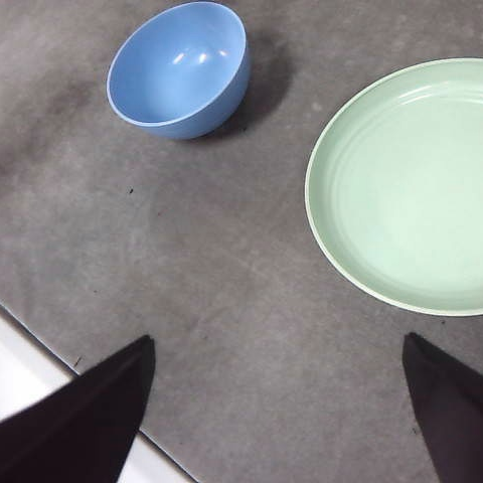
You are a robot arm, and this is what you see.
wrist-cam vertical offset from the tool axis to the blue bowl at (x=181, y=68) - Up: 67 millimeters.
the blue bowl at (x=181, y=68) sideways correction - Left: 97 millimeters.
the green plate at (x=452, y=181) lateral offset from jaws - Right: 127 millimeters.
